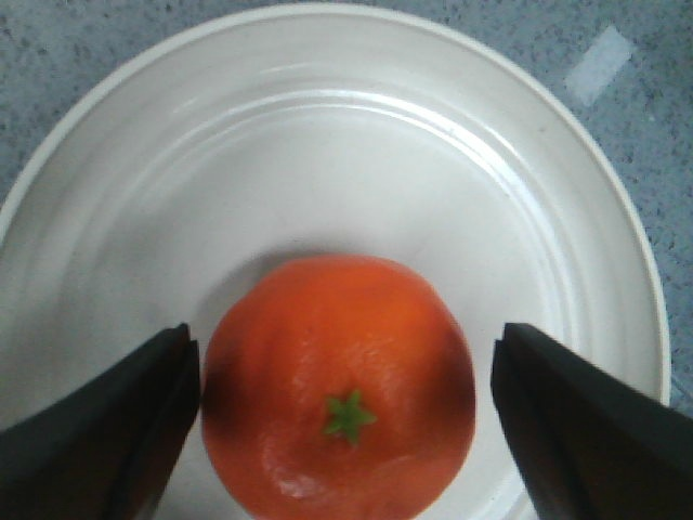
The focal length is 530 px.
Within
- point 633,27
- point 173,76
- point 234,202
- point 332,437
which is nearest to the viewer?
point 332,437

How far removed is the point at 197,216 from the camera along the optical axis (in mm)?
167

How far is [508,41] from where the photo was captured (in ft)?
0.681

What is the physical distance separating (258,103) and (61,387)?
0.331ft

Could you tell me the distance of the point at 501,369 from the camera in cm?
11.0

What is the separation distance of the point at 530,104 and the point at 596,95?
5.6 centimetres

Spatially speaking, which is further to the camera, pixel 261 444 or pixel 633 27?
pixel 633 27

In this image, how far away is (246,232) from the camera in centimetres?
17.0

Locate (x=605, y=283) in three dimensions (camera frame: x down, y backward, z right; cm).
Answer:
(1.6, -18.1, 8.8)

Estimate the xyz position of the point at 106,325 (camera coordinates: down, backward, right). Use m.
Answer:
(0.026, -0.155, -0.070)

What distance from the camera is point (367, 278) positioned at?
0.410ft

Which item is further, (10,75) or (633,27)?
(633,27)

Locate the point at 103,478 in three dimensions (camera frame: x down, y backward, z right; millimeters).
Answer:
(35, -77, -35)

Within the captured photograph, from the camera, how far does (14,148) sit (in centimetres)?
15.8

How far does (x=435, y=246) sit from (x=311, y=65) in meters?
0.074

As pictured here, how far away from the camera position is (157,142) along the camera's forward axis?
0.523ft

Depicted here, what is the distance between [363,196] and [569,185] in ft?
0.229

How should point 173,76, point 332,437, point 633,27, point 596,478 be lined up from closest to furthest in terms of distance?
point 596,478 < point 332,437 < point 173,76 < point 633,27

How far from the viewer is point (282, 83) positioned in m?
0.167

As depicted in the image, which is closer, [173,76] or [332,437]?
[332,437]

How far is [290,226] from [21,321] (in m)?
0.081

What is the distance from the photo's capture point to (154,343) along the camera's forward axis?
0.327 ft

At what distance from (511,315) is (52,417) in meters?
0.150
